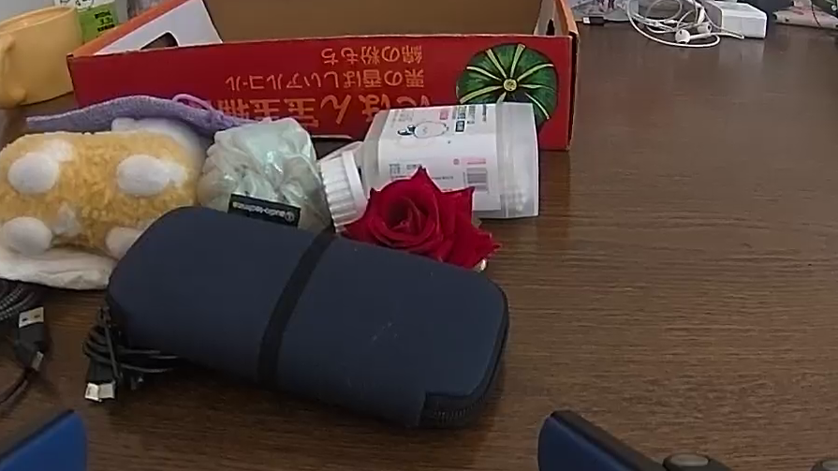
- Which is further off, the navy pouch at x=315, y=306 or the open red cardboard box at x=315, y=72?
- As for the navy pouch at x=315, y=306 and the open red cardboard box at x=315, y=72, the farther away is the open red cardboard box.
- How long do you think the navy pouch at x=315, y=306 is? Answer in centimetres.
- The actual length of the navy pouch at x=315, y=306 is close to 13.9 cm.
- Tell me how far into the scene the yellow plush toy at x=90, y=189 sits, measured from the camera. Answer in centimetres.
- The yellow plush toy at x=90, y=189 is at a depth of 29.8 cm.
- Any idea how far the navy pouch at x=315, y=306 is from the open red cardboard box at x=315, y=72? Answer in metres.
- The direct distance between the navy pouch at x=315, y=306 and the open red cardboard box at x=315, y=72 works out to 0.210 m.
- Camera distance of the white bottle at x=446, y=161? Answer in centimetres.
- In this image, the depth of the white bottle at x=446, y=161 is roughly 31.0 cm.
